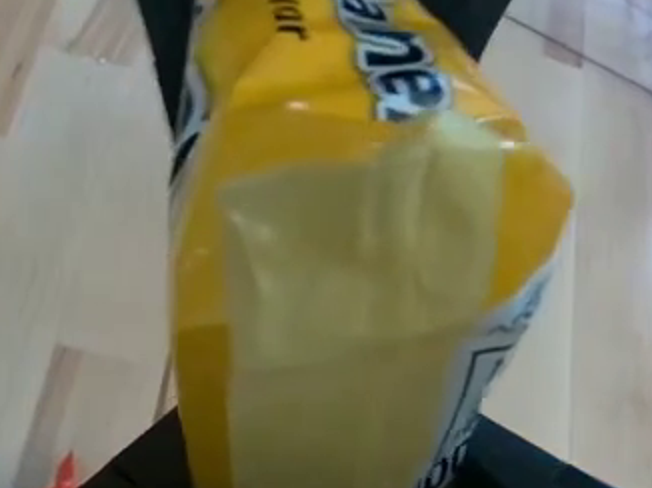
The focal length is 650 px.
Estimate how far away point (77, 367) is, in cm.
24.7
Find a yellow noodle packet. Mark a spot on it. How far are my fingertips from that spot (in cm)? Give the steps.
Where the fingertips would meet: pixel (332, 421), depth ≈ 10.9 cm
Yellow noodle packet: pixel (375, 203), depth ≈ 5.2 cm
Ahead = object depth − fingertip depth = 5.2 − 10.9 = -5.7 cm
Right of the fingertips ≈ -0.2 cm
Down from the fingertips ≈ -2.7 cm
Distance = √(ahead² + right² + down²) = √((-5.7)² + (-0.2)² + (-2.7)²) = 6.3 cm
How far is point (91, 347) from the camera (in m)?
0.250
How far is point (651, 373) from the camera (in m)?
0.299
